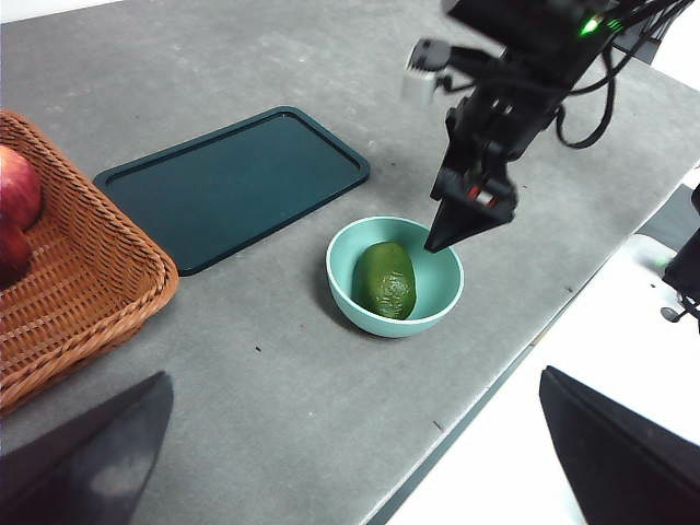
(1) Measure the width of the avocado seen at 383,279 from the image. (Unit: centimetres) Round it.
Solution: About 6 centimetres, judging by the image.
